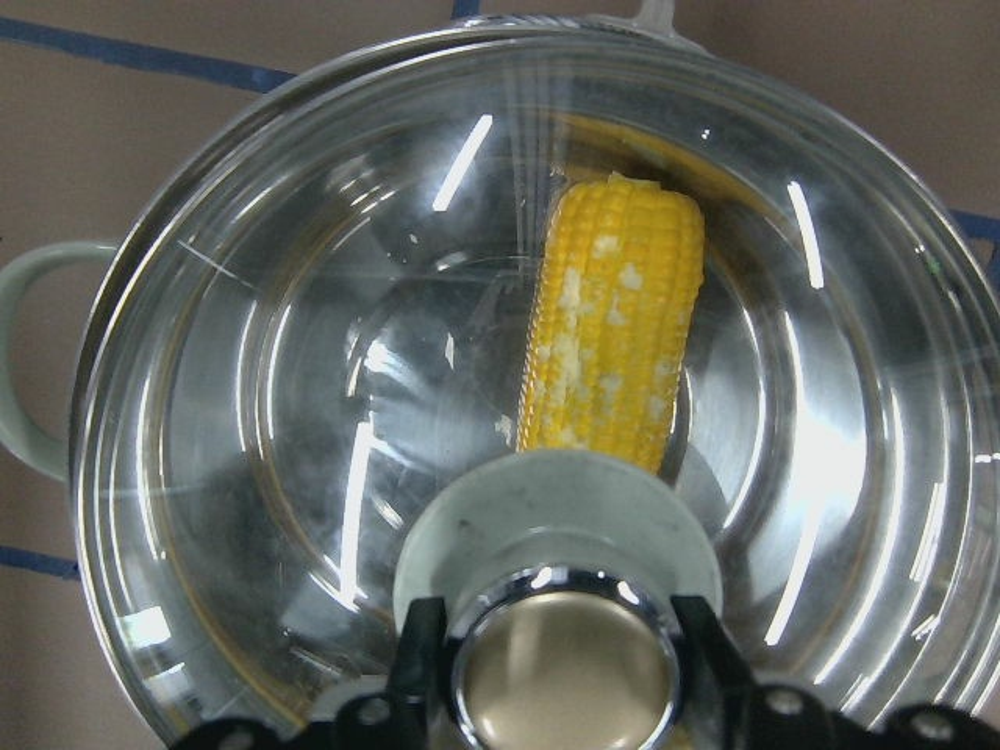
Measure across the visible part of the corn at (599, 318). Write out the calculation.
Physical span ≈ 4.9 cm
Opposite edges: (535, 305), (687, 336)
Span in pixels = √((687 − 535)² + (336 − 305)²) = 155 px
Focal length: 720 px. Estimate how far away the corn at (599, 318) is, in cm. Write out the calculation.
Distance from the camera = focal length × physical span / span in pixels = 720 × 4.9 / 155 = 22.8 cm
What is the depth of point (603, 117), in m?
0.201
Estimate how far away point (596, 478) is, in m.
0.154
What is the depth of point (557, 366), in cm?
22.9
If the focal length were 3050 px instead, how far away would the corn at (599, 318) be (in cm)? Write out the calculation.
Distance from the camera = focal length × physical span / span in pixels = 3050 × 4.9 / 155 = 96.4 cm
